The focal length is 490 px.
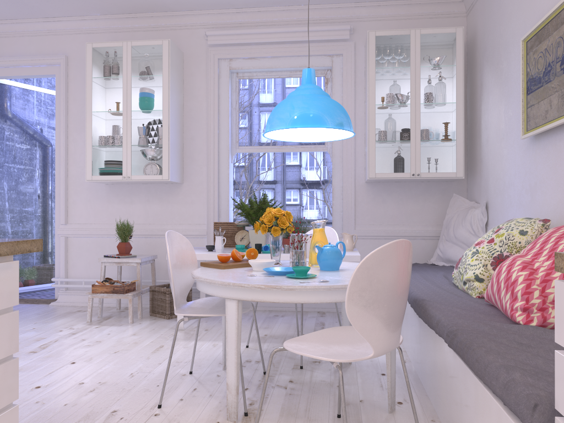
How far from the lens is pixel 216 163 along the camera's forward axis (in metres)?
4.85

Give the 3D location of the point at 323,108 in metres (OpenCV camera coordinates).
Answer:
(0.23, -0.58, 2.76)

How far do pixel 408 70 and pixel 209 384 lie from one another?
10.1 ft

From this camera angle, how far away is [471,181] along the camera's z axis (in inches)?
174

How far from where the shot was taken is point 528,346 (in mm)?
1623

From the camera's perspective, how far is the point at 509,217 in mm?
3453

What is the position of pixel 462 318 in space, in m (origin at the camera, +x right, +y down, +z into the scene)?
(0.78, 0.46, 2.10)

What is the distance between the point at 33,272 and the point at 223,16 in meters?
3.68

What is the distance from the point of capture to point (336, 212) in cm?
475

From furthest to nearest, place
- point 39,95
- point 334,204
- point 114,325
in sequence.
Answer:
1. point 39,95
2. point 334,204
3. point 114,325

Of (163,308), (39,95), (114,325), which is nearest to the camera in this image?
(114,325)

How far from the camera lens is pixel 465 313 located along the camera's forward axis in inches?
87.2

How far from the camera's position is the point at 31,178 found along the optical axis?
576 centimetres

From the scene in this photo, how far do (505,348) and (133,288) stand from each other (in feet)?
11.1

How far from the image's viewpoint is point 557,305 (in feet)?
3.71

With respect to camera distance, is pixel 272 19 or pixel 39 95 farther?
pixel 39 95

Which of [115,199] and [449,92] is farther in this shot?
[115,199]

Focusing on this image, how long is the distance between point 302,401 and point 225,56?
11.6ft

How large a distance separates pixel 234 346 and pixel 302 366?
2.94 feet

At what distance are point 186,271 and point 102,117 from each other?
2.49 m

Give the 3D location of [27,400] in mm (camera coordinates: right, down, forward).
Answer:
(-1270, 943, 2435)

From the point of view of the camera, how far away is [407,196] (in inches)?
183
